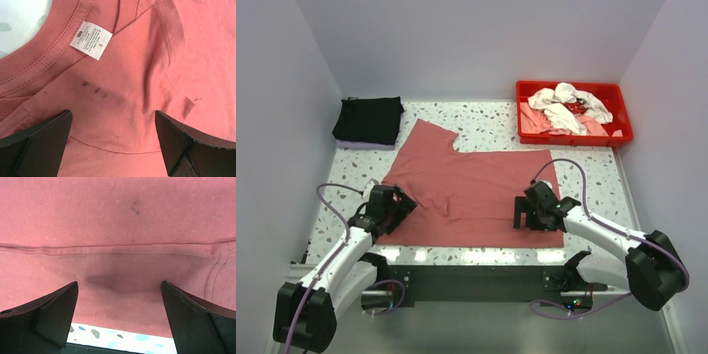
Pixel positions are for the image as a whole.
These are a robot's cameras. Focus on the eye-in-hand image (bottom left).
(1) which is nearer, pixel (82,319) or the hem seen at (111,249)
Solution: The hem seen at (111,249) is in front.
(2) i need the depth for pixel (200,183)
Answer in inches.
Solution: It's about 4.2 in away.
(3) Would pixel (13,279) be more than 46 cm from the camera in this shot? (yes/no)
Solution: no
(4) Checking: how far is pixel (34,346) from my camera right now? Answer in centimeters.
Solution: I'd say 7.5 cm.
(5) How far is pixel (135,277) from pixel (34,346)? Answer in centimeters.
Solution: Best guess: 10.3 cm.
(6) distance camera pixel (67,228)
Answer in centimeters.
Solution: Around 13.9 cm.
